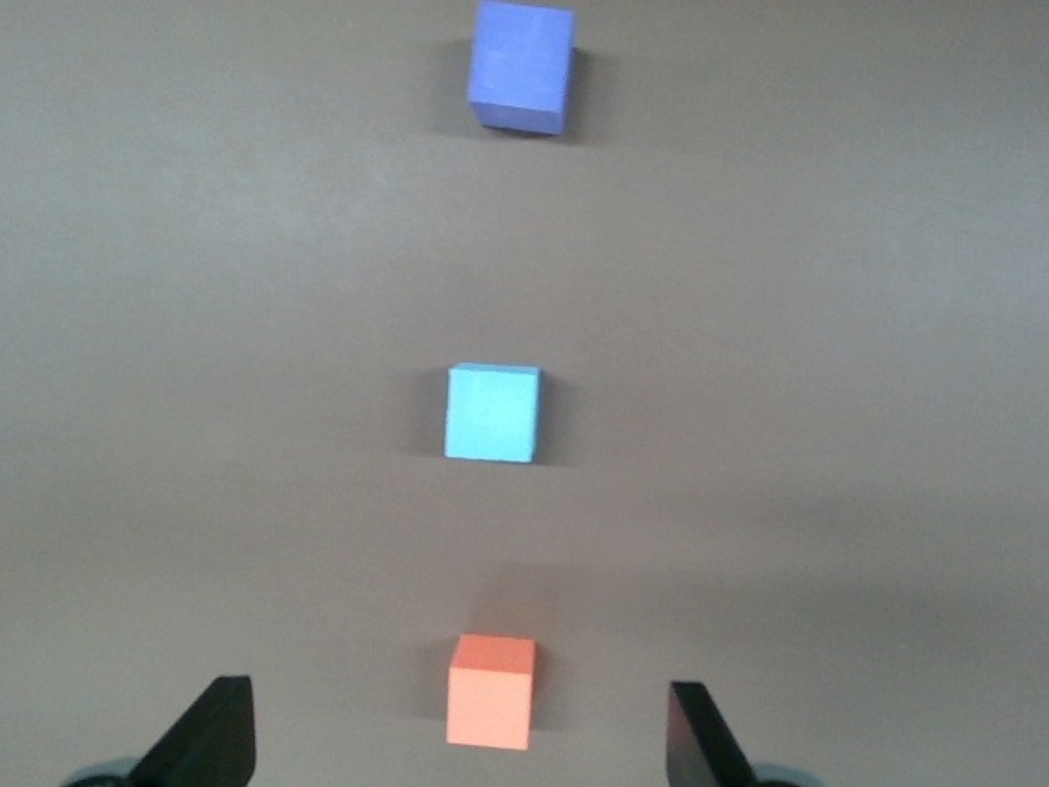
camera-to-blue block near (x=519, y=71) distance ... 43.8cm
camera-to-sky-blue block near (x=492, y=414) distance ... 47.2cm
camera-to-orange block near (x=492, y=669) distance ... 52.5cm
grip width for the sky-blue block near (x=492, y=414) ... 6.1cm
